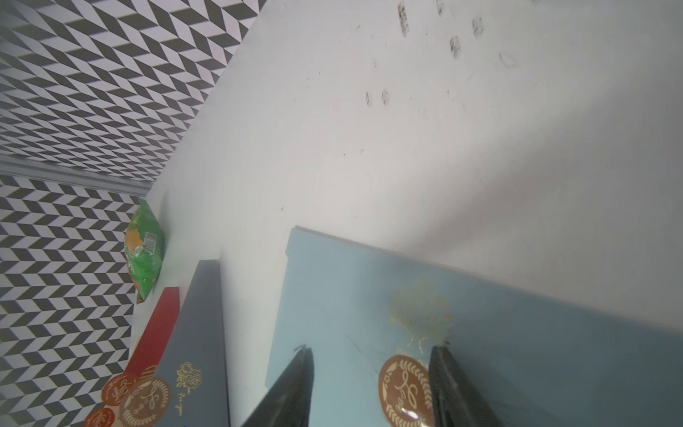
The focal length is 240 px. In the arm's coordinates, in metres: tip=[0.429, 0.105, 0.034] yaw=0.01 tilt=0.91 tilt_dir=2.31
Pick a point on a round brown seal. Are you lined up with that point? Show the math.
Round brown seal: pixel (405, 388)
Where the gripper would land if lowered vertically: (384, 348)
Gap right in the image ≈ 0.012 m
Gap up in the image ≈ -0.011 m
Image right, in the arm's axes = (cos(yaw), sin(yaw)) = (cos(0.01), sin(0.01)) = (1.000, 0.010)
Image up, in the arm's axes = (-sin(yaw), cos(yaw)) = (-0.010, 1.000)
Move = gap right * image right + gap up * image up = 0.012 * (1.000, 0.010) + (-0.011) * (-0.010, 1.000) = (0.012, -0.011) m
Target = tip + move = (0.429, 0.105) + (0.012, -0.011) = (0.441, 0.094) m
Distance to move = sqrt(0.012^2 + (-0.011)^2) = 0.016 m
Lined up (within 0.02 m)? 0.016 < 0.02, so yes
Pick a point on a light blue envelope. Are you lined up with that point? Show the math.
Light blue envelope: pixel (369, 295)
Where the gripper would land if lowered vertically: (384, 348)
Gap right in the image ≈ -0.010 m
Gap up in the image ≈ 0.020 m
Image right, in the arm's axes = (cos(yaw), sin(yaw)) = (cos(0.01), sin(0.01)) = (1.000, 0.010)
Image up, in the arm's axes = (-sin(yaw), cos(yaw)) = (-0.010, 1.000)
Move = gap right * image right + gap up * image up = -0.010 * (1.000, 0.010) + 0.020 * (-0.010, 1.000) = (-0.010, 0.020) m
Target = tip + move = (0.429, 0.105) + (-0.010, 0.020) = (0.419, 0.125) m
Distance to move = sqrt((-0.010)^2 + 0.020^2) = 0.022 m
Lined up (within 0.02 m)? 0.022 >= 0.02, so no
